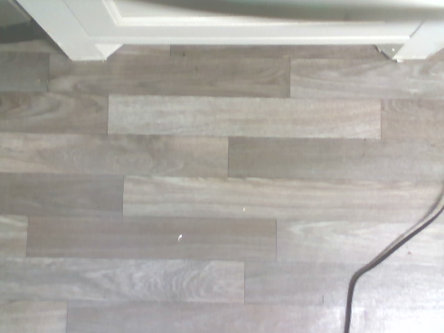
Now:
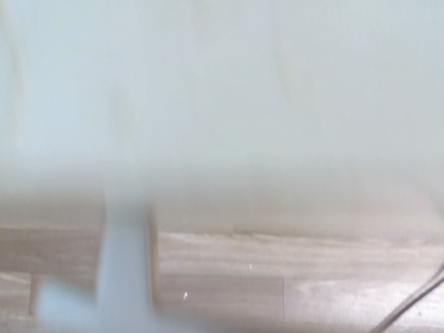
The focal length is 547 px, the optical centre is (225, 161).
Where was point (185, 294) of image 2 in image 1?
[180, 236]
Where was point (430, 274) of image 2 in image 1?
[420, 215]
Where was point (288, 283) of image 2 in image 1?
[280, 225]
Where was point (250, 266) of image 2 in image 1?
[243, 208]
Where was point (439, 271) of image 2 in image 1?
[429, 211]
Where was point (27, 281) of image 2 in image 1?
[24, 224]
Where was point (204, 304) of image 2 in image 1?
[199, 245]
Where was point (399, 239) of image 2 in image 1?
[390, 181]
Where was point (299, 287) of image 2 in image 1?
[292, 228]
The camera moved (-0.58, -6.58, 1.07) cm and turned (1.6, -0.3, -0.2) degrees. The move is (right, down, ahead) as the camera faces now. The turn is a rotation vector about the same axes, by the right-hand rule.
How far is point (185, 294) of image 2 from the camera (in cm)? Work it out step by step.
In image 1: (180, 236)
Lens distortion: small
With the camera's turn undone = (180, 236) rotated by (-1.6, 0.3, 0.2) degrees = (182, 251)
Shift in y = 251 - 294 = -43 px
Pixels from centre = 251 - 161 = 90 px
Depth = (focal length · move down - pixels from centre · move ahead) / shift = (547 · (-6.58) - 90 · 1.07) / (-43) = (-3599.26 - 96.3) / (-43) = -3695.56 / (-43) = 85.9 cm
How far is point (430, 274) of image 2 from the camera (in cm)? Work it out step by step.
In image 1: (420, 215)
Lens distortion: small
With the camera's turn undone = (420, 215) rotated by (-1.6, 0.3, 0.2) degrees = (424, 231)
Shift in y = 231 - 274 = -43 px
Pixels from centre = 231 - 161 = 70 px
Depth = (focal length · move down - pixels from centre · move ahead) / shift = (547 · (-6.58) - 70 · 1.07) / (-43) = (-3599.26 - 74.9) / (-43) = -3674.16 / (-43) = 85.4 cm
